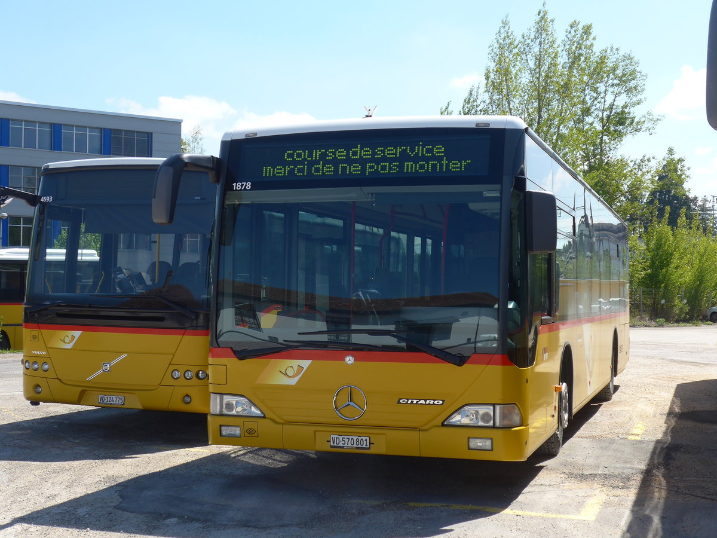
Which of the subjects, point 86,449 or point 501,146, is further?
point 86,449

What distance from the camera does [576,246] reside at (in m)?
8.95

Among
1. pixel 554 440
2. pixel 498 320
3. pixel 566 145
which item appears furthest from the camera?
pixel 566 145

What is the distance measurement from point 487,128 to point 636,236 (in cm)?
4303

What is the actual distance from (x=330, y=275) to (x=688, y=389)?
9905 millimetres

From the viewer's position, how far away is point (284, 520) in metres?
5.71

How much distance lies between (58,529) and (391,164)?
3.61 meters

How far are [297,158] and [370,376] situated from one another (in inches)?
75.5

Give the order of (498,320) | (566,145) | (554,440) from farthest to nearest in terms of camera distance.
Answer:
(566,145) → (554,440) → (498,320)

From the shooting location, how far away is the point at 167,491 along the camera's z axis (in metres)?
6.57

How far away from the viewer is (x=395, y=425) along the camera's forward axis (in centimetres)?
612

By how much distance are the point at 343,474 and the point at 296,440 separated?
3.61ft

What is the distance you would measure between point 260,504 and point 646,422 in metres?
6.14

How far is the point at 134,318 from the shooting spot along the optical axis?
867 cm

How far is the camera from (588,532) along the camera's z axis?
548 centimetres

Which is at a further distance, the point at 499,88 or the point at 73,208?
the point at 499,88

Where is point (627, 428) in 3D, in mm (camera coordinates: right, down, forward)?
(3347, 1980, 9922)

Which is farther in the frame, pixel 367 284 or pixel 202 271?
pixel 202 271

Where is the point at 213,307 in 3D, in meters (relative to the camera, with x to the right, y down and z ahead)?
(-1.21, 0.32, 6.64)

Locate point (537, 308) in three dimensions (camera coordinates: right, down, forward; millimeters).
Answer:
(1469, 321, 6551)

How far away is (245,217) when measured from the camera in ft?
21.8

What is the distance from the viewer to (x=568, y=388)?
8.40m

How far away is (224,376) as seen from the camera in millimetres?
6547
